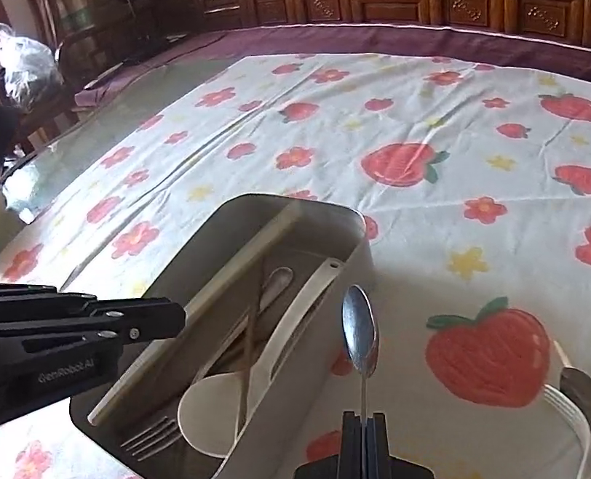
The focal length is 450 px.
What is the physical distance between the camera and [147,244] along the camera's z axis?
42.7 cm

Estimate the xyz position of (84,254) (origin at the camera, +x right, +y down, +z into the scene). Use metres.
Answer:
(-0.231, 0.008, 0.452)

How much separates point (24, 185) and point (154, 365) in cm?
58.6

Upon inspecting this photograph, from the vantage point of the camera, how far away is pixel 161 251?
413 millimetres

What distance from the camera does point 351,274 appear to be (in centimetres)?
26.7

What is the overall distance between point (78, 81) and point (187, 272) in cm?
163.4

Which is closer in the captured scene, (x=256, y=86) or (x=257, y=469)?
(x=257, y=469)

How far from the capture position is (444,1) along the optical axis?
1127mm

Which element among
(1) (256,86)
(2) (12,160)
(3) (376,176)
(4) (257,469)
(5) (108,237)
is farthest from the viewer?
(2) (12,160)

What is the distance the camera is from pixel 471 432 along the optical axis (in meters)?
0.21

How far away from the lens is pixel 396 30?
115.0 centimetres

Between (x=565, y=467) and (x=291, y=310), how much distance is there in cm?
18.9

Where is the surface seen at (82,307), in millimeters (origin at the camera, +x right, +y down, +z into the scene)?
(-107, 30, 205)

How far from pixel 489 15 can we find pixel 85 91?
1.36m

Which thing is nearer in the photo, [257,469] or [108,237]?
[257,469]

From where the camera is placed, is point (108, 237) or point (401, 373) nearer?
point (401, 373)

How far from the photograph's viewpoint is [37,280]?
443mm

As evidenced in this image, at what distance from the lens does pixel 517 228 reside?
32.3cm

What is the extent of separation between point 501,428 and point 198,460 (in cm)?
18.1

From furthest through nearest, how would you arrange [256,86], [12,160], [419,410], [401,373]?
1. [12,160]
2. [256,86]
3. [401,373]
4. [419,410]

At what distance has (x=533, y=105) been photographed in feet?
1.55

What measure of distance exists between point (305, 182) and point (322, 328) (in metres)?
0.21

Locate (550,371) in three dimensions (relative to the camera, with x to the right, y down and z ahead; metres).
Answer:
(0.152, 0.076, 0.228)
